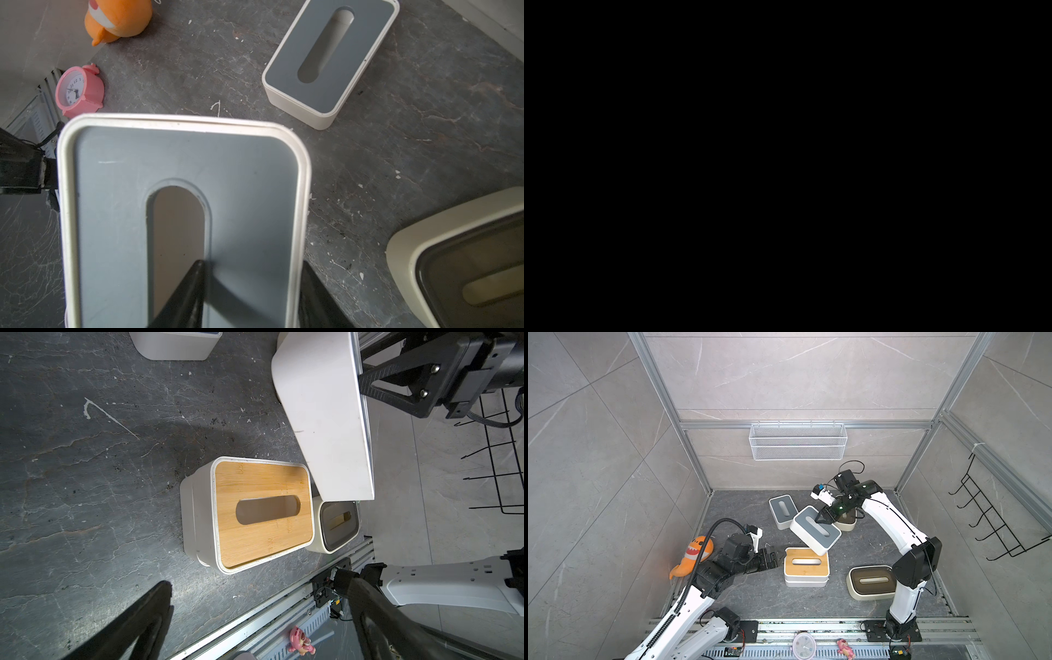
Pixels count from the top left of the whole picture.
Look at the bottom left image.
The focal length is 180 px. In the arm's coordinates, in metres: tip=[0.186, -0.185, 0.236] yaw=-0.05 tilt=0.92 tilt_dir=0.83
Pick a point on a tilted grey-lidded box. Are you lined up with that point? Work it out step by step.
Tilted grey-lidded box: at (320, 417)
Where the gripper would land if it went straight down: (162, 551)
Error right in the picture ≈ 0.073 m
Error up in the picture ≈ 0.123 m
Picture right, in the arm's axes = (cos(yaw), sin(yaw)) = (cos(-0.05), sin(-0.05)) = (0.999, -0.050)
Picture up, in the arm's axes = (-sin(yaw), cos(yaw)) = (0.050, 0.999)
Move = error right · picture right + error up · picture up = 0.073 · (0.999, -0.050) + 0.123 · (0.050, 0.999) = (0.079, 0.119) m
New position = tip + move = (0.186, -0.185) + (0.079, 0.119) = (0.265, -0.066) m
Distance to move = √(0.079² + 0.119²) = 0.143 m
Lined up (within 0.02 m)? 0.143 ≥ 0.02, so no
